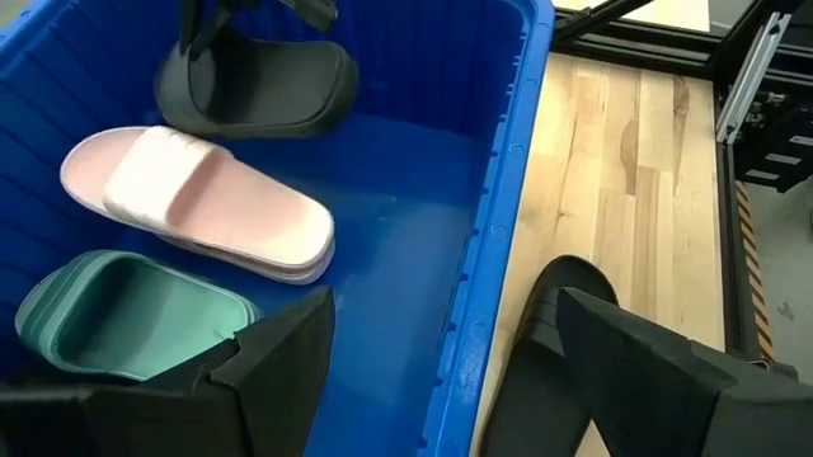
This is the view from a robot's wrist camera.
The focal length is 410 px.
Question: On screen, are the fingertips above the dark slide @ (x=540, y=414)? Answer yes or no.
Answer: Yes.

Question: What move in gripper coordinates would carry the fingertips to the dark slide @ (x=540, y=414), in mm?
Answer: You'd move 106 mm to the right, 223 mm down and 193 mm forward.

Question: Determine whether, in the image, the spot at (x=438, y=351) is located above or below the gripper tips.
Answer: The spot at (x=438, y=351) appears below the gripper tips in the image.

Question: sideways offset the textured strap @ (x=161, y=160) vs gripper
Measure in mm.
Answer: Should be 239 mm to the left.

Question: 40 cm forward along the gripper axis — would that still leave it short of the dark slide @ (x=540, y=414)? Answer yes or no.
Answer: No.

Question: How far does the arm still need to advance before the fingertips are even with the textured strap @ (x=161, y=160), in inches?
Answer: The textured strap @ (x=161, y=160) is 10.9 in ahead.

